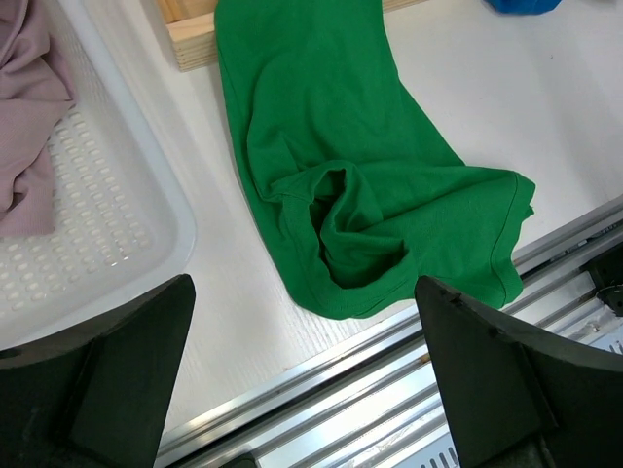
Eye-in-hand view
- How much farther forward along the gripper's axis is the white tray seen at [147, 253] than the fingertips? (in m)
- 0.126m.
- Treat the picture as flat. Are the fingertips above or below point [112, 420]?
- Above.
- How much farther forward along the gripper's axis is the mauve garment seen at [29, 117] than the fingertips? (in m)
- 0.190m.
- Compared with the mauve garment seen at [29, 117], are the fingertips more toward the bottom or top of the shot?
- Bottom.
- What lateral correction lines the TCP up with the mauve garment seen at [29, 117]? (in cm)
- Left: 23.1cm.
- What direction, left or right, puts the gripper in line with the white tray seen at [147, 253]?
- Left.
